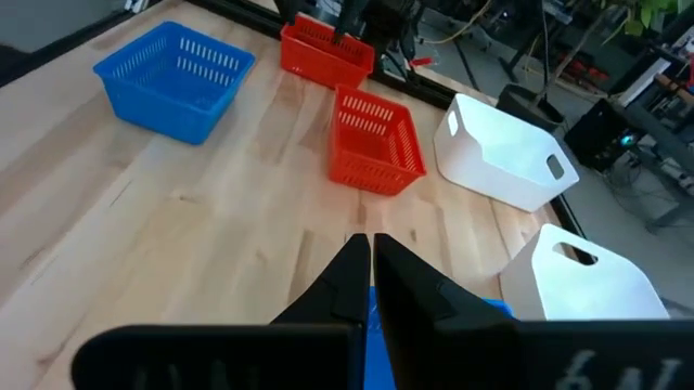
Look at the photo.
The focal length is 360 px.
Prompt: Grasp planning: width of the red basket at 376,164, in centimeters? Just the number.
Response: 11.6

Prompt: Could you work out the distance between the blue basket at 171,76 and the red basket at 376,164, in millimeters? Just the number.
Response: 286

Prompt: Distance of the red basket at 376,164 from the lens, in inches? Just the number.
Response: 16.0

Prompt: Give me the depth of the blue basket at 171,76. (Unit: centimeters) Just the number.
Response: 45.2

